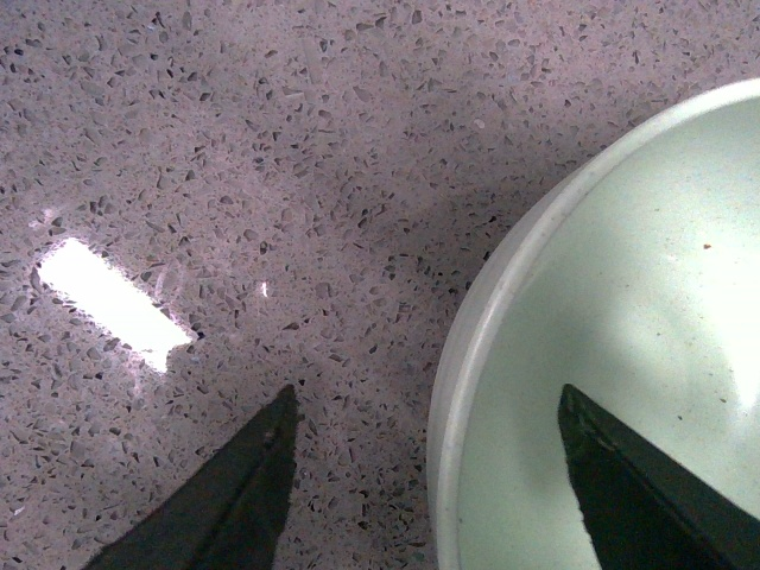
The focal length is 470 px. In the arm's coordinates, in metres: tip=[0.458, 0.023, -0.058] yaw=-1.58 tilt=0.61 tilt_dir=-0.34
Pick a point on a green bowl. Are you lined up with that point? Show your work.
Green bowl: at (629, 309)
Where the gripper would land if it went straight down: (391, 382)
Error right in the image ≈ 0.066 m
Error up in the image ≈ 0.020 m
Image right, in the arm's axes = (cos(yaw), sin(yaw)) = (cos(-1.58), sin(-1.58)) = (-0.009, -1.000)
Image up, in the arm's axes = (-sin(yaw), cos(yaw)) = (1.000, -0.009)
Move = error right × image right + error up × image up = 0.066 × (-0.009, -1.000) + 0.020 × (1.000, -0.009) = (0.019, -0.066) m
Target = tip + move = (0.458, 0.023) + (0.019, -0.066) = (0.477, -0.043) m
Distance to move = √(0.019² + (-0.066)²) = 0.069 m
Lined up (within 0.02 m)? 0.069 ≥ 0.02, so no
